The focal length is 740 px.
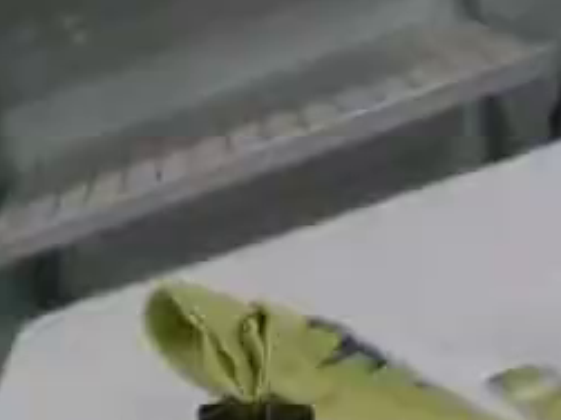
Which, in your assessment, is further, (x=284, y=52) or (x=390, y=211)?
(x=284, y=52)

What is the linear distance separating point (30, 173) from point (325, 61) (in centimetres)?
59.1

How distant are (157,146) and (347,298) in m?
0.796

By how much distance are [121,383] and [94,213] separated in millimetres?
598

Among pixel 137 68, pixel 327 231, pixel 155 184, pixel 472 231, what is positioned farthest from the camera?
pixel 137 68

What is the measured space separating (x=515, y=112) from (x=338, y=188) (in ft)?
1.197

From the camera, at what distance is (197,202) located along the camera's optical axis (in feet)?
4.773

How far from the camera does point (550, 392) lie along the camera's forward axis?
1.264 feet

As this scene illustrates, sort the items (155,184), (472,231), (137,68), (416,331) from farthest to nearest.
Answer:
(137,68) > (155,184) > (472,231) > (416,331)

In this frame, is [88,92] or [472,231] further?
[88,92]

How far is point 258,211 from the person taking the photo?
1.474 meters

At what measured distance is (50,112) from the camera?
1.380m

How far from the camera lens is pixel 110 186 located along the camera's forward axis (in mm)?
1143

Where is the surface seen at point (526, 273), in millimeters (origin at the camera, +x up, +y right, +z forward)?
(-41, 155, 487)

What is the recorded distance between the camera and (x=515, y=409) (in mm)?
381

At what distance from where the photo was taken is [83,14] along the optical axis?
133.2 cm

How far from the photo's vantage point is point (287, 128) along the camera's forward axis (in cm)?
113.5

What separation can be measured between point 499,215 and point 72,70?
1.004 meters

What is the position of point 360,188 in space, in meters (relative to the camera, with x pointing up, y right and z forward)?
(0.041, 0.154, 1.483)

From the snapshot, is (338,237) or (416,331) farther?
(338,237)

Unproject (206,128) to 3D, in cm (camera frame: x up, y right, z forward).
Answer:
(13.9, -12.9, 126.1)

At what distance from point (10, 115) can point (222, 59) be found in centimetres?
41.8

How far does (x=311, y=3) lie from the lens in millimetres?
1384
